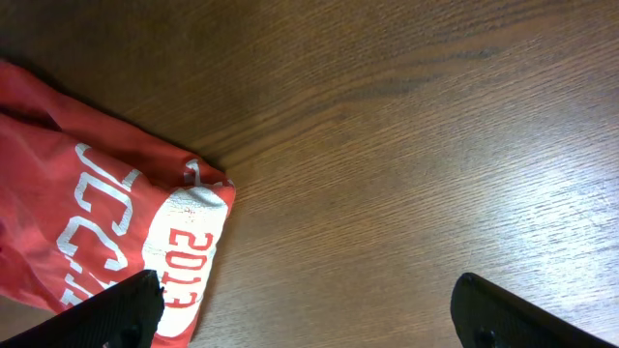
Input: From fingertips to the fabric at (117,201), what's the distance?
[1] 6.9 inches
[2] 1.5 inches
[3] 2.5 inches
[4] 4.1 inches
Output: 1
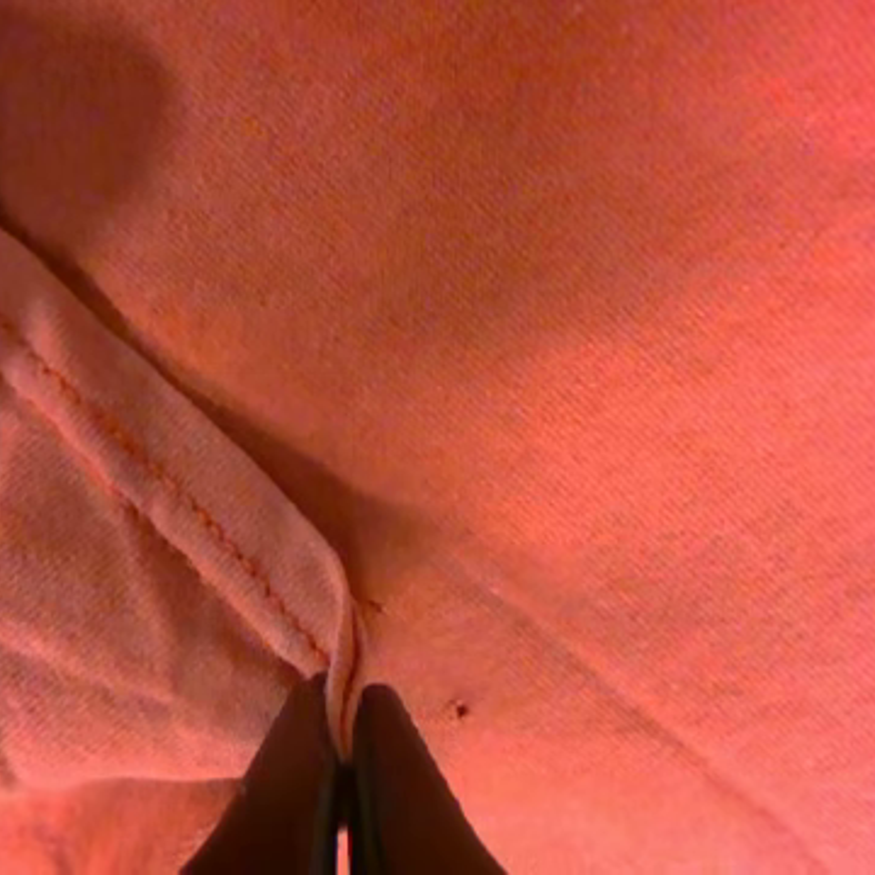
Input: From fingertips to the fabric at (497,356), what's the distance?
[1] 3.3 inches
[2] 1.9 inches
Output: 2
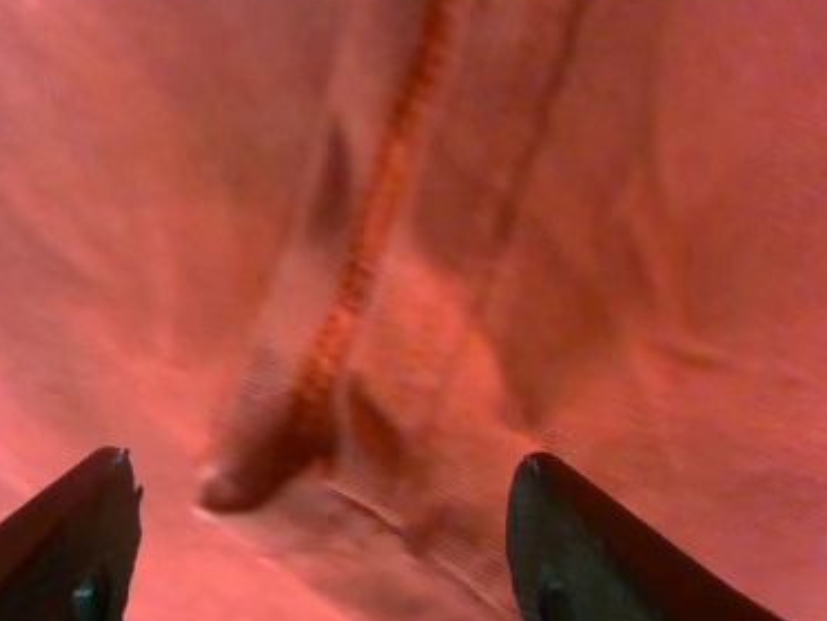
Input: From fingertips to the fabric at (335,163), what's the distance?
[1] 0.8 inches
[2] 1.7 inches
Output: 2
